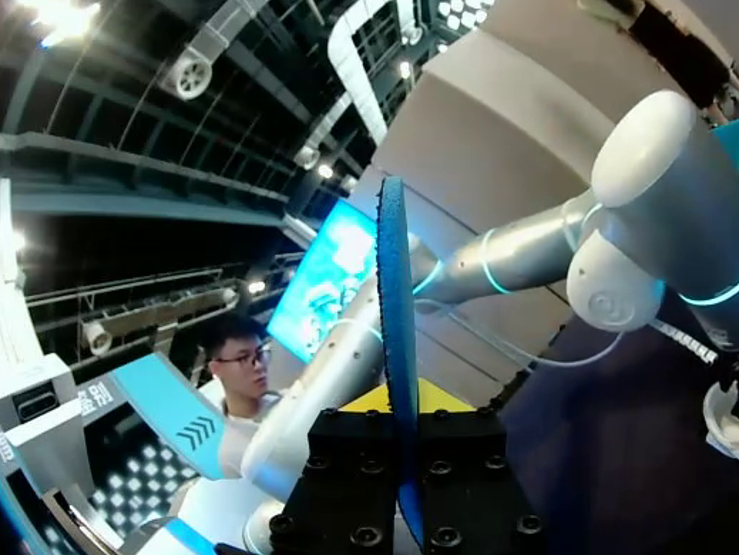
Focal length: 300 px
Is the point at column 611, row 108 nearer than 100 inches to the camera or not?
Yes

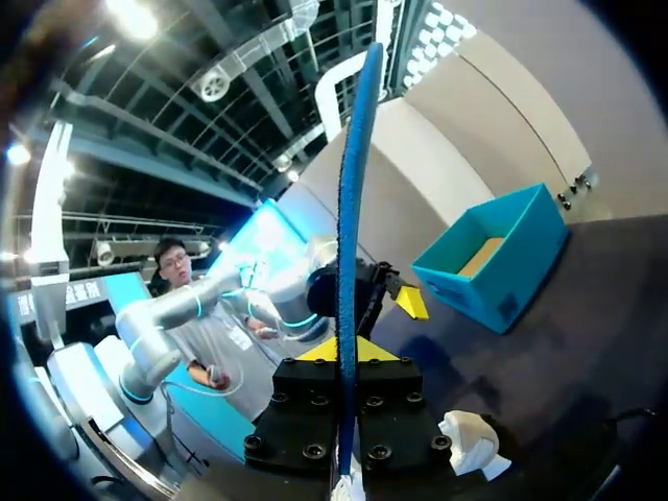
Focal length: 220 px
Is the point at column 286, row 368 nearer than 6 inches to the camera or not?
Yes

